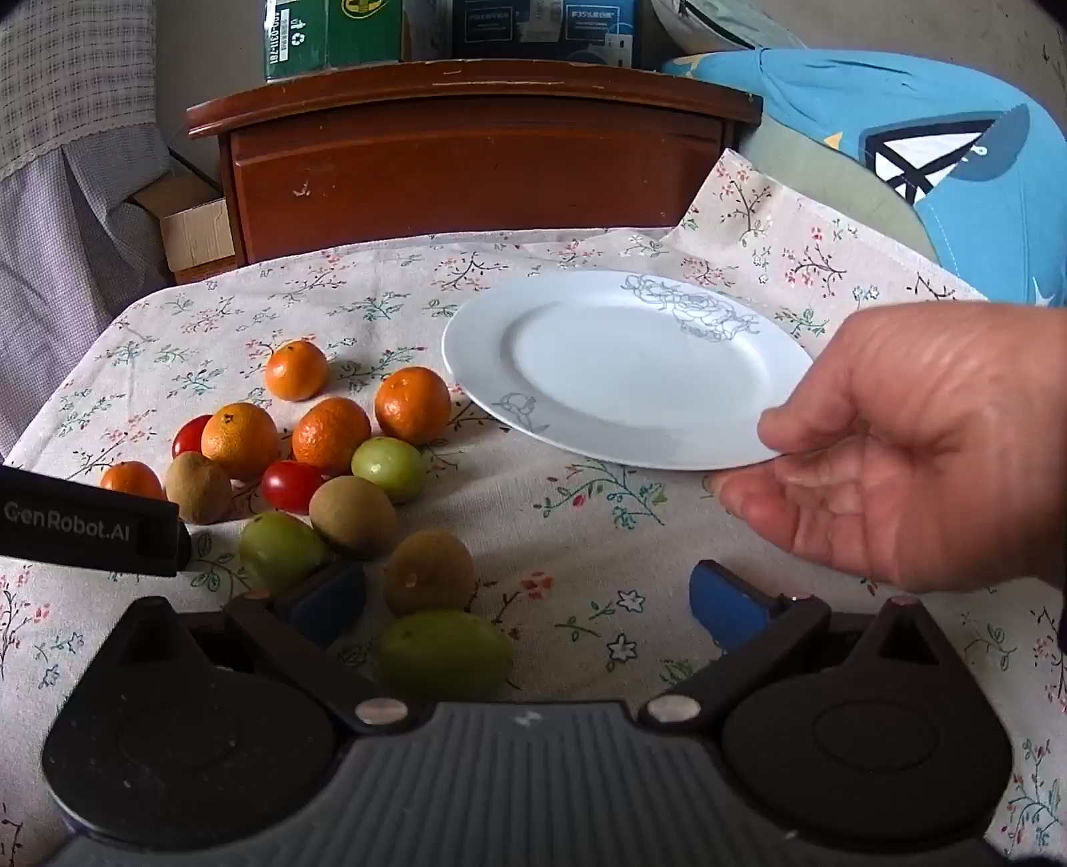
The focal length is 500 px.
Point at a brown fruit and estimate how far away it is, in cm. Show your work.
Location: (429, 572)
Edges: (382, 577), (474, 565)
Span in pixels = √((474 − 382)² + (577 − 565)²) = 93 px
True span ≈ 2.7 cm
Distance = focal length × true span ÷ span in pixels = 500 × 2.7 ÷ 93 = 14.5 cm
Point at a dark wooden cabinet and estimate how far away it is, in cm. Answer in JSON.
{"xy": [467, 167], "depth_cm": 35.9}
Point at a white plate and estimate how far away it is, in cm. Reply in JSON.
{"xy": [627, 367], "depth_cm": 25.1}
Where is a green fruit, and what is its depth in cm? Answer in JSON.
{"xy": [445, 654], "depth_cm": 11.2}
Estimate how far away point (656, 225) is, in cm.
41.9
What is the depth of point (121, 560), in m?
0.086
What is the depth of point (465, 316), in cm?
27.0
